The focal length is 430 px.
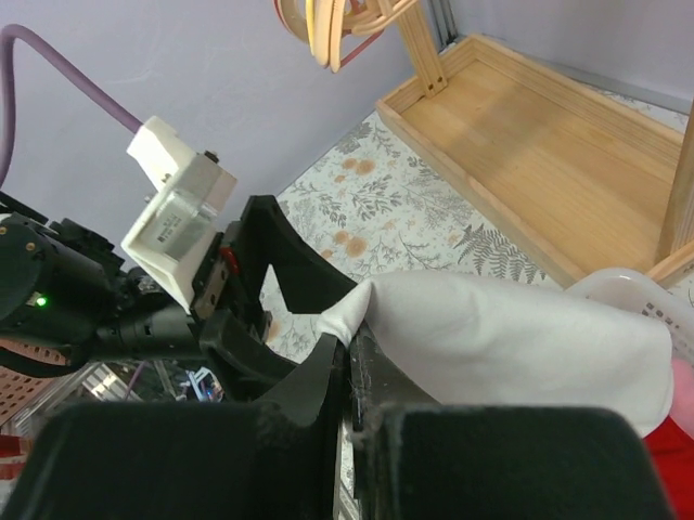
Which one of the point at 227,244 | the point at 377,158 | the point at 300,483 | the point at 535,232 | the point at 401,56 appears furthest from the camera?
the point at 401,56

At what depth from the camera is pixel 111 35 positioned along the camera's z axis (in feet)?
2.049

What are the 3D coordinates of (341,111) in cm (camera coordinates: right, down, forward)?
(-2.1, -32.3, 88.9)

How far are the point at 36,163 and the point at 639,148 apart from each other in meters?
0.912

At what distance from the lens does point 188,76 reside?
70.8 cm

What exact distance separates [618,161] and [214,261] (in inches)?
23.88

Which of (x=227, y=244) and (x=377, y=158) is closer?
(x=227, y=244)

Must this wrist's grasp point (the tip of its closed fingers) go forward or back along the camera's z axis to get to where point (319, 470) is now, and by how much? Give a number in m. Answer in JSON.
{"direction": "back", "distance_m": 0.093}

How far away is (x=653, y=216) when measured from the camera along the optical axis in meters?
0.548

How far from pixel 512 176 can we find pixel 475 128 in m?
0.134

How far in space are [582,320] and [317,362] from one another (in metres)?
0.114

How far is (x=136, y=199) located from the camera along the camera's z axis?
0.782 meters

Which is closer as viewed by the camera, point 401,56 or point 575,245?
point 575,245

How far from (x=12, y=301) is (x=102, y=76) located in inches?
23.35

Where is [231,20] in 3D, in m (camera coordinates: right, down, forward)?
(-0.197, -0.405, 0.694)

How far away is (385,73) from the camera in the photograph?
2.922ft

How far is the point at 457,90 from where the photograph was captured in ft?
2.672

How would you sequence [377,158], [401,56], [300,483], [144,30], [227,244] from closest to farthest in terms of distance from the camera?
[300,483] → [227,244] → [144,30] → [377,158] → [401,56]

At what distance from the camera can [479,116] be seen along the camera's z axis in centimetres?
75.7

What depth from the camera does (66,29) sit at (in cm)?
59.5

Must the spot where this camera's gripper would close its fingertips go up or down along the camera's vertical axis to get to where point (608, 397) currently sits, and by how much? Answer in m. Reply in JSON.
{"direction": "down", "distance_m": 0.033}

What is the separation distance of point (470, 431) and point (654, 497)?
0.013 meters

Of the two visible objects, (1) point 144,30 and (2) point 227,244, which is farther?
(1) point 144,30

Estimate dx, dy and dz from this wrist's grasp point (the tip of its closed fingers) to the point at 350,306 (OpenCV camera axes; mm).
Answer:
(1, -5, -10)

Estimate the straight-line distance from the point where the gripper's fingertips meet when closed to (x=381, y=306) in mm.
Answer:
14

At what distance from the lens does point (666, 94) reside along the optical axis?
64.3 centimetres

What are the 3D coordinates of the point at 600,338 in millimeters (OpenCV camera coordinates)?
(94, 28, 159)
